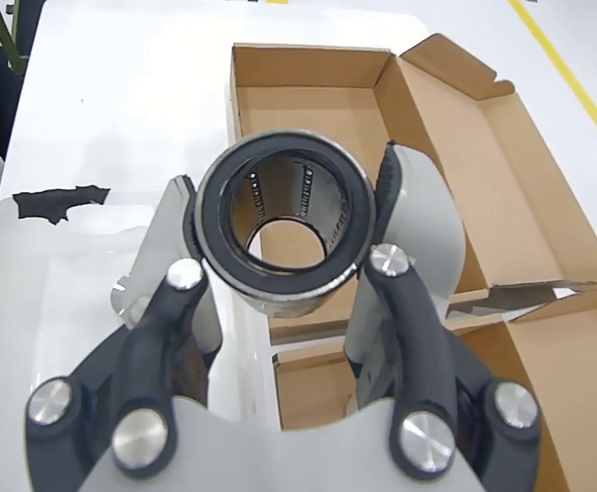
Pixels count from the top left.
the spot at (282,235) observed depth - 408mm
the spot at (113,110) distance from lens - 428mm
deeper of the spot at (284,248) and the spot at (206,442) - the spot at (284,248)
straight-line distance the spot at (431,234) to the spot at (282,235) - 313mm
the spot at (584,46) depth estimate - 1702mm
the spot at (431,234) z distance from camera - 100mm
